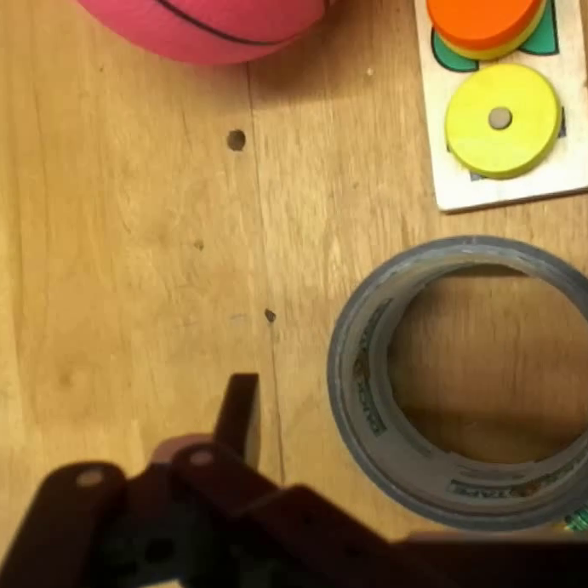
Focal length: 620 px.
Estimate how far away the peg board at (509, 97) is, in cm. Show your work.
Real size ≈ 5.4 cm
Edge pixels: (425, 106), (587, 90)
Size in pixels = √((587 − 425)² + (106 − 90)²) = 163 px
Depth = focal length × real size ÷ size in pixels = 620 × 5.4 ÷ 163 = 20.5 cm
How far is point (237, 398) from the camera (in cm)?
14.0
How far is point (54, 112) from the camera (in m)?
0.313
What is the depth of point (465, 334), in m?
0.237
